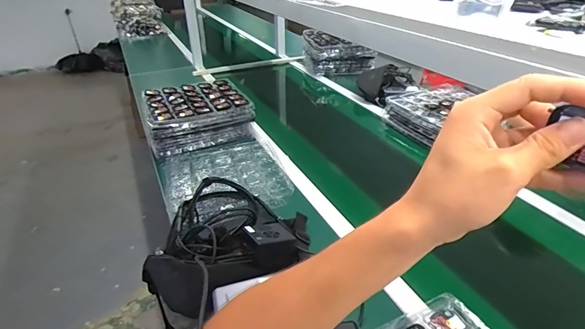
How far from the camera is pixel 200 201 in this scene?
0.734 m

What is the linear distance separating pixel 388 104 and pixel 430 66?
448 mm

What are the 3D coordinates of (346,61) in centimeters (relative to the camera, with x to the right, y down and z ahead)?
(23.6, -45.2, 156.7)

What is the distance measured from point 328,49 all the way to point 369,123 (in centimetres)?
37.8

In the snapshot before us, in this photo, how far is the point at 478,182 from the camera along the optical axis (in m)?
0.226

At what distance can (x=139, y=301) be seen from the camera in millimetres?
1384

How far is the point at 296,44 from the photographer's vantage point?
1.828 metres

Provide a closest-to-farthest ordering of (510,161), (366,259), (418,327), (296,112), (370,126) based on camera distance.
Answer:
(510,161) < (366,259) < (418,327) < (370,126) < (296,112)

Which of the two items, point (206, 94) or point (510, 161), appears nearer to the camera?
point (510, 161)

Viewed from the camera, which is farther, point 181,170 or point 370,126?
point 370,126

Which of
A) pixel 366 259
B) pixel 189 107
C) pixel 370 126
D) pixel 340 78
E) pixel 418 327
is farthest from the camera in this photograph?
pixel 340 78

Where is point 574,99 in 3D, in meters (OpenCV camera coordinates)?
(0.172, -0.040, 0.218)

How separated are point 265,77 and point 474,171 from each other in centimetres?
169.7

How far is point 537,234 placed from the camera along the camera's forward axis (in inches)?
37.95

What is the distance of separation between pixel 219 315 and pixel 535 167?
0.289 metres

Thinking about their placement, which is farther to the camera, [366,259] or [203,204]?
[203,204]

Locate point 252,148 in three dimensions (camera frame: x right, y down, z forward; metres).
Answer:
(-0.112, -0.045, 0.996)

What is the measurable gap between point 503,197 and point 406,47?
559 mm

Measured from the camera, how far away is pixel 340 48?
1531 mm

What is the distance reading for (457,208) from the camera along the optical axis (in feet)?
0.770

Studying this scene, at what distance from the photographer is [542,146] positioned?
0.743 feet

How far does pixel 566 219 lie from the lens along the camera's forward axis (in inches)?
28.95

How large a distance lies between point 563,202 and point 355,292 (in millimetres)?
823
